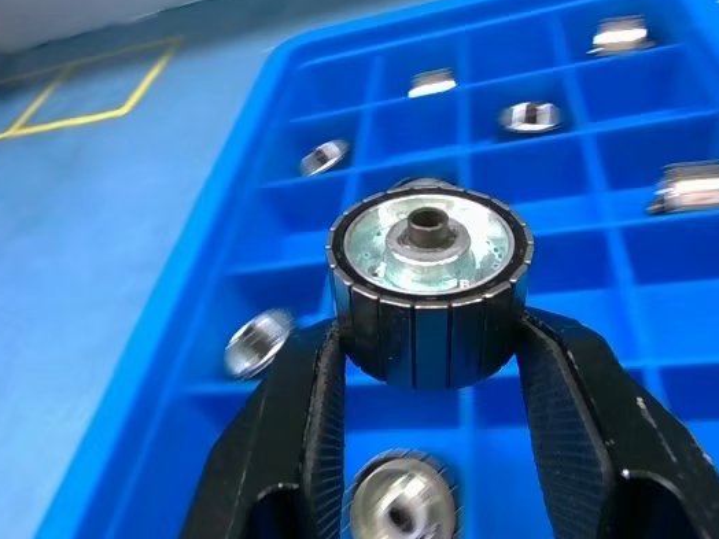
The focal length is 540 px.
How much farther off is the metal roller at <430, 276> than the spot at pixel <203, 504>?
2.9 centimetres

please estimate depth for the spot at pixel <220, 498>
6.2 centimetres

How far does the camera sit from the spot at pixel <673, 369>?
14.1 centimetres

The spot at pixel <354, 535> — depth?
15.6 centimetres

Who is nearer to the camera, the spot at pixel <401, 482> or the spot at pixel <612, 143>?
the spot at pixel <401, 482>

